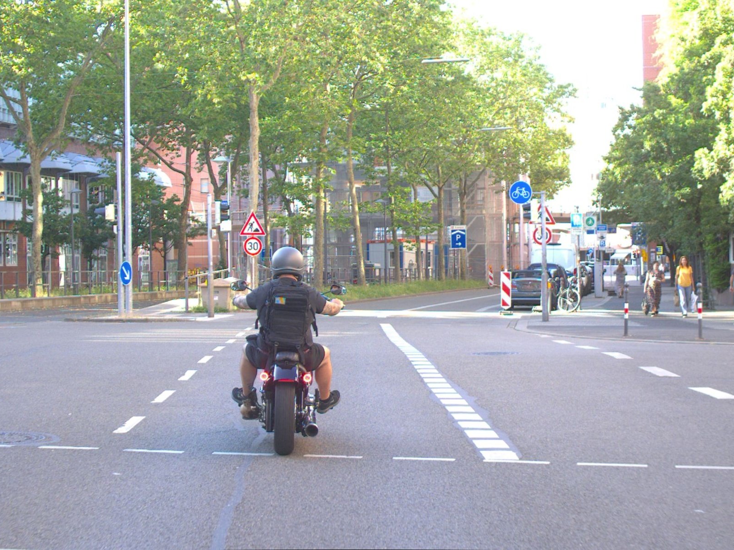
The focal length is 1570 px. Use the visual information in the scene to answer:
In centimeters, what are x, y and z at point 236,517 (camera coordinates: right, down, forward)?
(-78, 143, 930)

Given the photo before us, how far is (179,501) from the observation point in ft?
32.2

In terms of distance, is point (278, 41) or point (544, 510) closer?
point (544, 510)

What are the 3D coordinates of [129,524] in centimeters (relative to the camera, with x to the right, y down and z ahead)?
(-137, 143, 904)

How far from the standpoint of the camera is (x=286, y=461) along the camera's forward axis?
11515mm

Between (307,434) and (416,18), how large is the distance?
137 ft

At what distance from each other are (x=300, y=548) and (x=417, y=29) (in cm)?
5700

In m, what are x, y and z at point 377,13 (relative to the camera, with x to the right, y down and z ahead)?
(0.40, -9.59, 58.09)

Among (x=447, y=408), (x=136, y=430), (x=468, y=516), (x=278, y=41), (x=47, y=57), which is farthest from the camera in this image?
(x=47, y=57)

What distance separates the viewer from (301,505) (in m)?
9.76

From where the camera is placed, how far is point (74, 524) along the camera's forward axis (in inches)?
358

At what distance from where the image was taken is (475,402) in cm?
1634

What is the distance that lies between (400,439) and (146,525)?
4.48m

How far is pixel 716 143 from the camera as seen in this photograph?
133 ft

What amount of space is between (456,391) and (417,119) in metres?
56.1

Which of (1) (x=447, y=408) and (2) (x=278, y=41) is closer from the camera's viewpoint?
(1) (x=447, y=408)

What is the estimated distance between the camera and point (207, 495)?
10.1m

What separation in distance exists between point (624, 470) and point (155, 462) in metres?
3.43

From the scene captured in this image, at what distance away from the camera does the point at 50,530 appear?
351 inches

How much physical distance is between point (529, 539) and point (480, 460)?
10.6ft

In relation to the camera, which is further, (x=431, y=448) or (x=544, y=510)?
(x=431, y=448)

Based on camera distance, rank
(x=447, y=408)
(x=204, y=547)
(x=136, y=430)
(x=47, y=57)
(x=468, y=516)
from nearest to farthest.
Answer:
(x=204, y=547) → (x=468, y=516) → (x=136, y=430) → (x=447, y=408) → (x=47, y=57)

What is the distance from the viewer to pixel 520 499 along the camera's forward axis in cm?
995
